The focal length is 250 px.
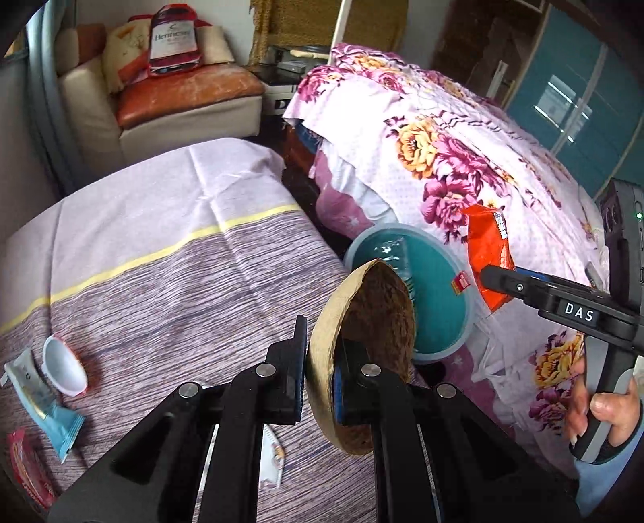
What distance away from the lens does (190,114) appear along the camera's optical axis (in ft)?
2.502

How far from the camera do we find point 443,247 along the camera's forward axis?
408 millimetres

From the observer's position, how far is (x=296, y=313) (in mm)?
237

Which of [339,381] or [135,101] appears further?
[135,101]

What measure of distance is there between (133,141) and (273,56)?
3.941ft

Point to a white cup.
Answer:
(64, 370)

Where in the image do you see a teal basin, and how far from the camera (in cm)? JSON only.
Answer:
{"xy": [438, 306], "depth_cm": 43.4}

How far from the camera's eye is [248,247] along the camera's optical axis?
0.870ft

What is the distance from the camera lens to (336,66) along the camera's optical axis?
0.637 meters

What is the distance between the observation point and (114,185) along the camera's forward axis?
0.279m

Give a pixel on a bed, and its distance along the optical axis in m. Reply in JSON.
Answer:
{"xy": [462, 161], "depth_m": 0.383}

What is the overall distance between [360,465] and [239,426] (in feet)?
0.617

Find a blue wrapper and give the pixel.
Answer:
(48, 406)

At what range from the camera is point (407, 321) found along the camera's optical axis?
13.2 centimetres

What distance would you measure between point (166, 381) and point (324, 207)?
0.617 meters

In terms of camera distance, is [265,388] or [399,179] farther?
[399,179]

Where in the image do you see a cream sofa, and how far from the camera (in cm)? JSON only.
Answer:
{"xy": [172, 100], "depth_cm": 69.2}

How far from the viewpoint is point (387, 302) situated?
0.134 m

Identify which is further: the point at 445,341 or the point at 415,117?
the point at 415,117

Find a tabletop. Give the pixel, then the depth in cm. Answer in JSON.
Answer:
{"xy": [169, 289], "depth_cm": 21.9}

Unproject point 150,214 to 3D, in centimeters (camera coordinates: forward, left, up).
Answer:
(26.5, 21.2, 6.2)

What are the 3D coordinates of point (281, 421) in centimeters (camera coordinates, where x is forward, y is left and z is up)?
(6.1, 1.0, -4.7)

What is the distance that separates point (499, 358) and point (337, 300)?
0.497m
